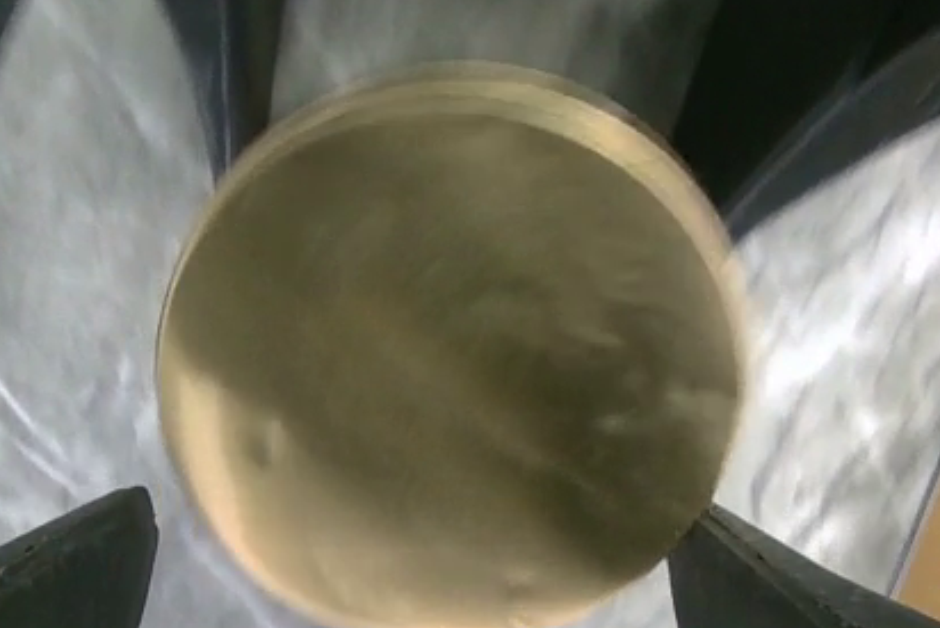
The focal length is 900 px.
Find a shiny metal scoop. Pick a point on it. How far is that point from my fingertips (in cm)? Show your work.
Where the fingertips would meet: at (403, 513), depth ≈ 14.9 cm
Shiny metal scoop: at (450, 336), depth ≈ 11.9 cm
Forward = object depth - fingertip depth = 11.9 - 14.9 = -3.0 cm
Right of the fingertips ≈ 0.7 cm
Down from the fingertips ≈ -2.7 cm
Distance = √(forward² + right² + down²) = √((-3.0)² + 0.7² + (-2.7)²) = 4.1 cm
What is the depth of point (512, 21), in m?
0.169
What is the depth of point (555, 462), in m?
0.127
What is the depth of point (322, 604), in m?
0.136
